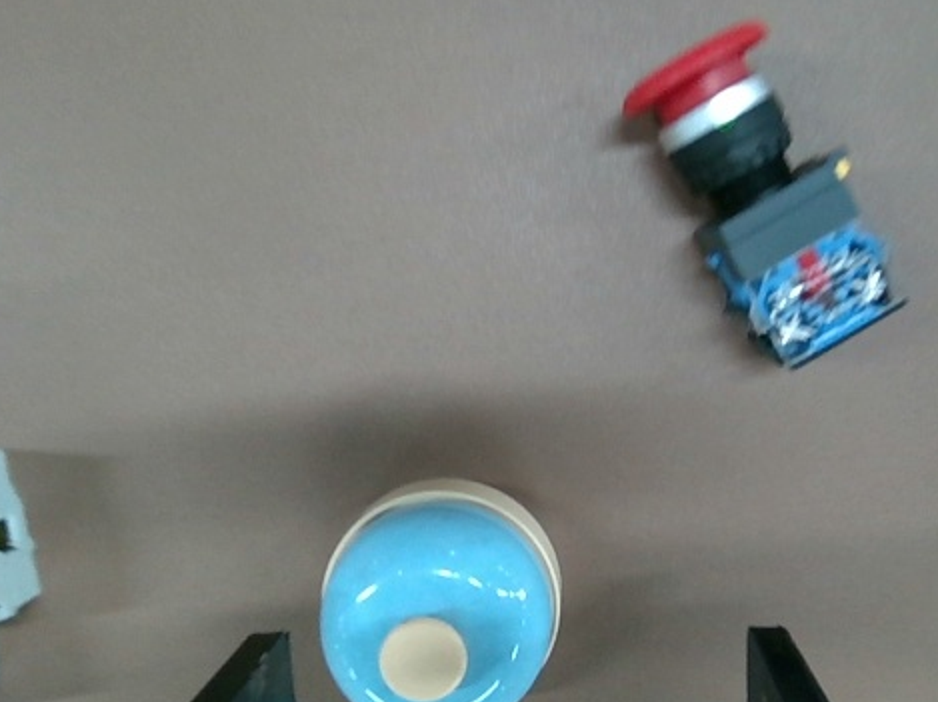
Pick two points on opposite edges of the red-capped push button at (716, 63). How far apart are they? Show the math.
Actual span: about 3.6 cm
Opposite edges: (628, 116), (765, 35)
Apparent span = sqrt((765 - 628)^2 + (116 - 35)^2) = 159 px
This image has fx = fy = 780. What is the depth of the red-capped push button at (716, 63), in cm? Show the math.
Depth = focal length * actual span / apparent span = 780 * 3.6 / 159 = 17.7 cm
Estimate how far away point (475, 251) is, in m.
0.207
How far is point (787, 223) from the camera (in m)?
0.179
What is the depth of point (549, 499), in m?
0.215
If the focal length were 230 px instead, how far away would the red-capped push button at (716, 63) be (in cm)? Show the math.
Depth = focal length * actual span / apparent span = 230 * 3.6 / 159 = 5.2 cm
